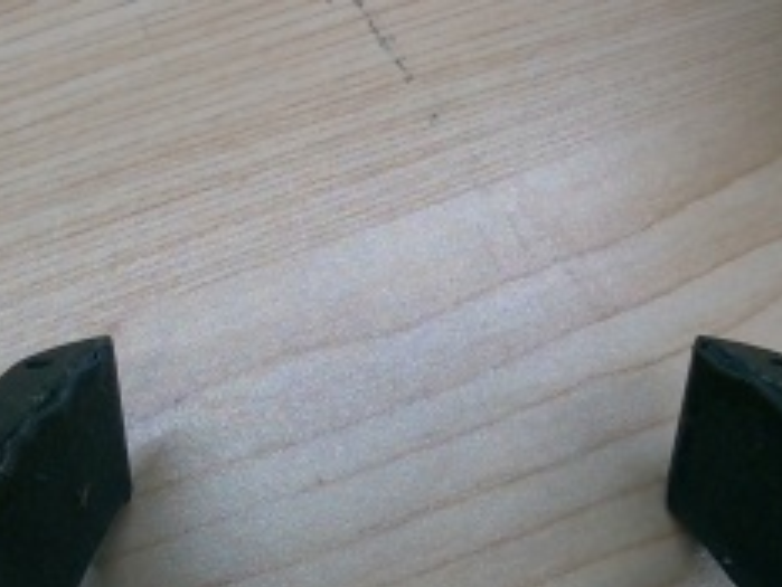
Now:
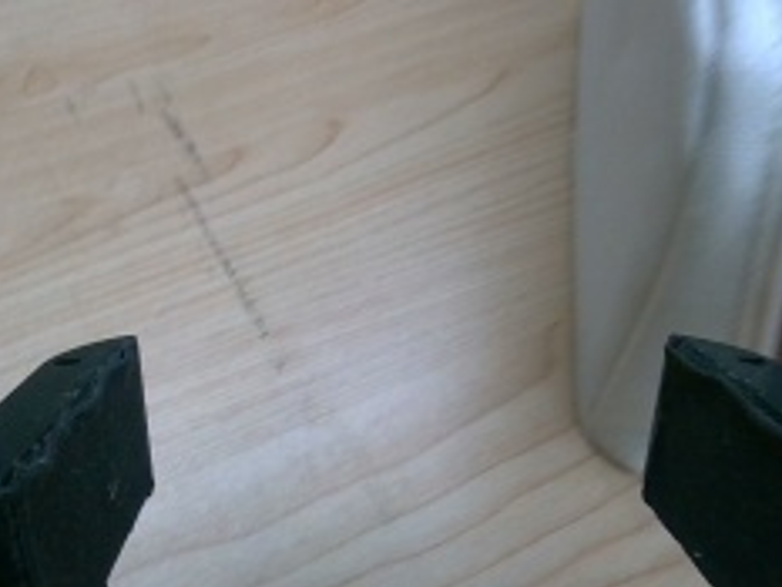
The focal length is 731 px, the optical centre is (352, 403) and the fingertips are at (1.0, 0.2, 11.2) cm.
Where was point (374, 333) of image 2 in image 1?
[562, 79]
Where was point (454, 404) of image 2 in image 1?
[685, 168]
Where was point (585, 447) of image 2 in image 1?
out of view
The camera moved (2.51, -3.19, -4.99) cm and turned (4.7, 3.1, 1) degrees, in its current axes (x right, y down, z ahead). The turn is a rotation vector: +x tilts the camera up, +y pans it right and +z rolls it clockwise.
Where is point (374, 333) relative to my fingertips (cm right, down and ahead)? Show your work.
Match in image 1: (562, 79)
Lens distortion: small
Without the rotation = (562, 79) rotated by (-4.7, -3.1, -1) degrees = (509, 149)
Parallax in y = 149 − 333 = -184 px
Pixels from centre = 149 − 403 = -254 px
Depth = (focal length × move down − pixels from centre × move ahead) ÷ parallax = (731 × (-3.19) − (-254) × (-4.99)) ÷ (-184) = (-2331.89 − 1267.46) ÷ (-184) = -3599.35 ÷ (-184) = 19.6 cm
Right of the camera = (x − centre x) × depth ÷ focal length = (374 − 352) × 19.6 ÷ 731 = 0.6 cm
Down from the camera = (y − centre y) × depth ÷ focal length = (333 − 403) × 19.6 ÷ 731 = -1.9 cm
Offset = (right, down, depth) − fingertips = (0.6, -1.9, 19.6) − (1.0, 0.2, 11.2) = (-0.4, -2.1, 8.4) cm
Between the fingers? no
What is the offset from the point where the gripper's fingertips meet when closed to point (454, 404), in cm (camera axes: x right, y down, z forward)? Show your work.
Match in image 1: (685, 168)
Lens distortion: small
Without the rotation = (685, 168) rotated by (-4.7, -3.1, -1) degrees = (628, 232)
Parallax in x = 628 − 454 = 174 px
Pixels from centre = 628 − 352 = 276 px
Depth = (focal length × move right − pixels from centre × move ahead) ÷ parallax = (731 × 2.51 − 276 × (-4.99)) ÷ 174 = (1834.81 − (-1377.24)) ÷ 174 = 3212.05 ÷ 174 = 18.5 cm
Right of the camera = (x − centre x) × depth ÷ focal length = (454 − 352) × 18.5 ÷ 731 = 2.6 cm
Down from the camera = (y − centre y) × depth ÷ focal length = (404 − 403) × 18.5 ÷ 731 = 0.0 cm
Offset = (right, down, depth) − fingertips = (2.6, 0.0, 18.5) − (1.0, 0.2, 11.2) = (1.6, -0.2, 7.3) cm
Between the fingers? no
